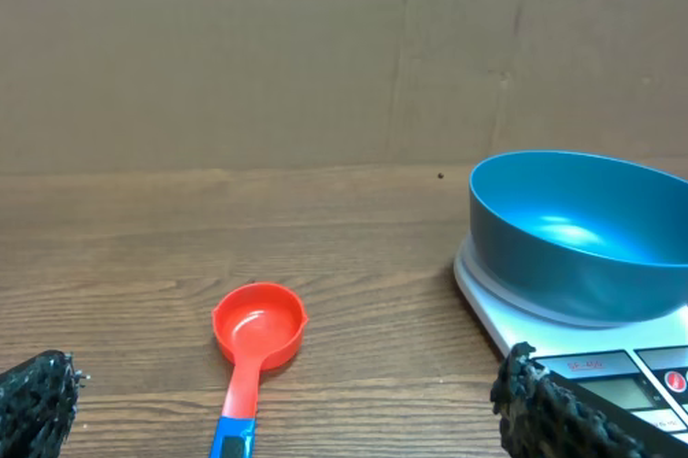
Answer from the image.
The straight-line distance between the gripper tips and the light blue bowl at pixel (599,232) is 15.0 inches.
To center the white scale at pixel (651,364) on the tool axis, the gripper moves 9.2 inches to the right and 5.4 inches down.
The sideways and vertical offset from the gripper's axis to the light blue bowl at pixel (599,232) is 10.2 inches to the right and 4.0 inches down.
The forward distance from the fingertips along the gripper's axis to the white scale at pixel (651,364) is 5.7 inches.
